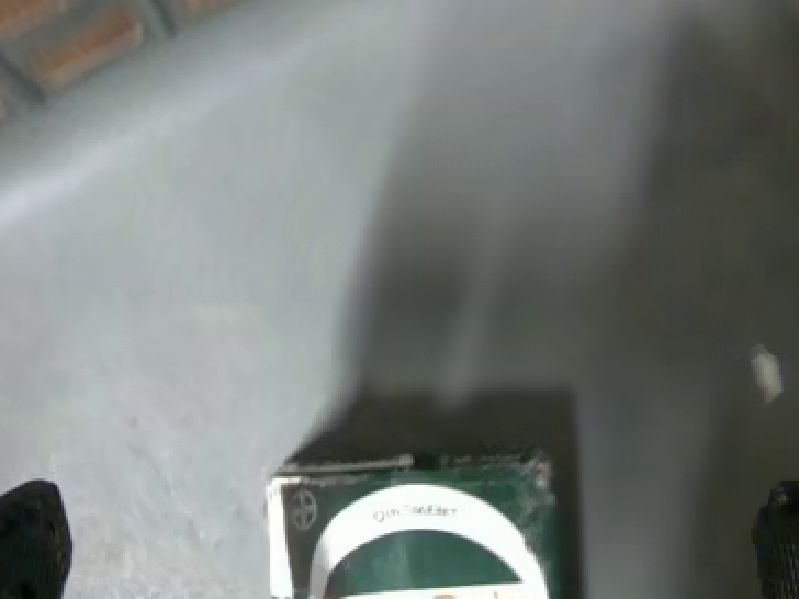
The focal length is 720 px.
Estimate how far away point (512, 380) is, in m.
0.182
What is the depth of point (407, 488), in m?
0.149
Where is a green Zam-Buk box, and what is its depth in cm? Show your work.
Position in the image: (413, 543)
Endpoints: (271, 561), (556, 561)
Apparent size = 556 - 271 = 285 px
Physical size ≈ 6.0 cm
Depth = focal length × physical size / apparent size = 720 × 6.0 / 285 = 15.2 cm
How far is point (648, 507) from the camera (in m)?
0.178
